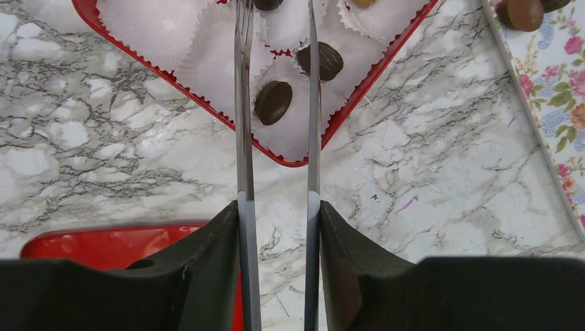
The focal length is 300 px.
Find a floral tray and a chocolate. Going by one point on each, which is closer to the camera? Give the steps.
Floral tray: pixel (543, 53), depth ≈ 26.0 cm
Chocolate: pixel (274, 96), depth ≈ 23.0 cm
Depths: 23.0 < 26.0
Closer to the camera: chocolate
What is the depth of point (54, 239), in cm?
25.9
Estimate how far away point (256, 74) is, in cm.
22.4
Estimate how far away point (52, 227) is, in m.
0.259
